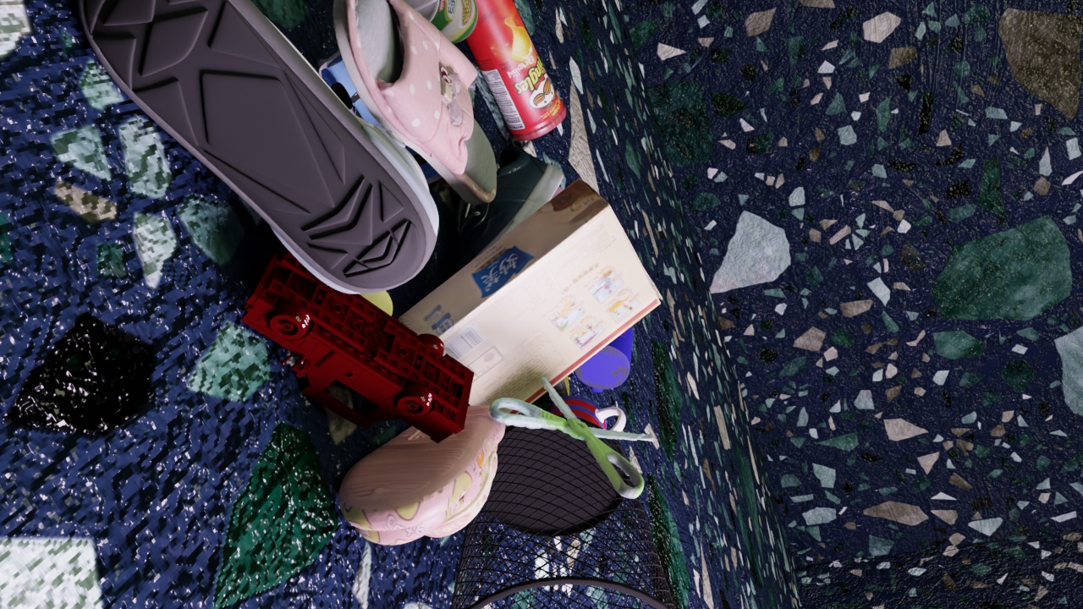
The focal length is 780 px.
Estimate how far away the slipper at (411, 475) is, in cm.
59.5
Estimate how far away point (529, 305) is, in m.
0.691
